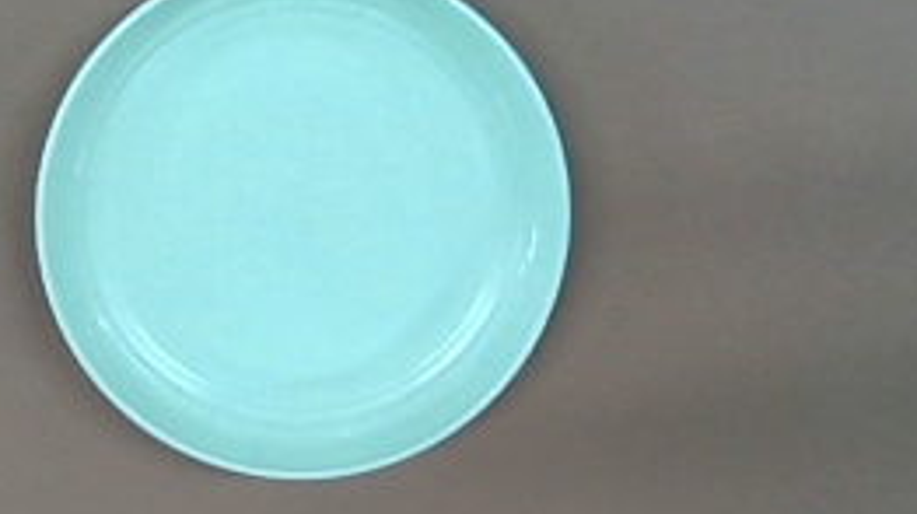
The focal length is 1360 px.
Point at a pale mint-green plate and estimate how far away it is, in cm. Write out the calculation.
Pixel: (302, 215)
Opposite edges: (116, 402), (490, 29)
Span in the image = sqrt((490 - 116)^2 + (402 - 29)^2) = 528 px
Real span: about 19.8 cm
Distance from the camera = focal length * real span / span in the image = 1360 * 19.8 / 528 = 51.0 cm
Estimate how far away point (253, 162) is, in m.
0.52
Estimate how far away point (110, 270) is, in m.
0.53
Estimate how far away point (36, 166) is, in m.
0.52
